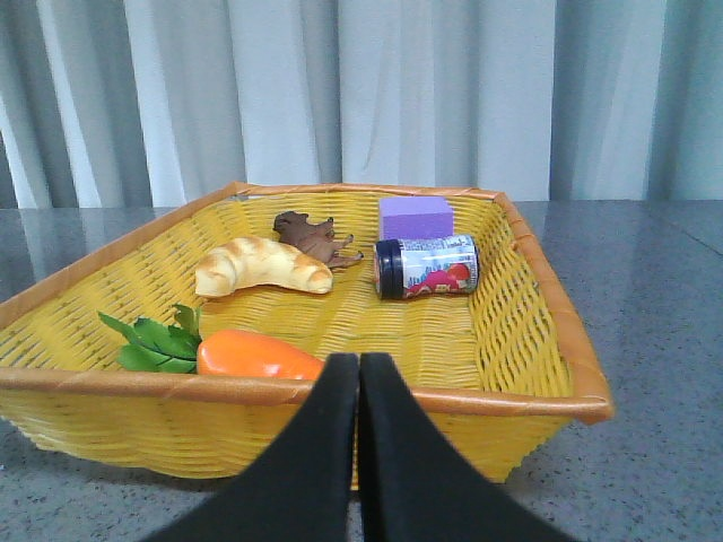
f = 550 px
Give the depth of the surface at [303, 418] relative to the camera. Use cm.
8.5 centimeters

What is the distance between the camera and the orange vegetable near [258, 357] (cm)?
29.1 centimeters

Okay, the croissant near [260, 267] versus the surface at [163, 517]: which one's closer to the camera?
The surface at [163, 517]

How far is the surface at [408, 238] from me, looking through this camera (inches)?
17.5 inches

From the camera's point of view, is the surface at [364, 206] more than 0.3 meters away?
Yep

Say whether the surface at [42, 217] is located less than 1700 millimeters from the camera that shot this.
Yep

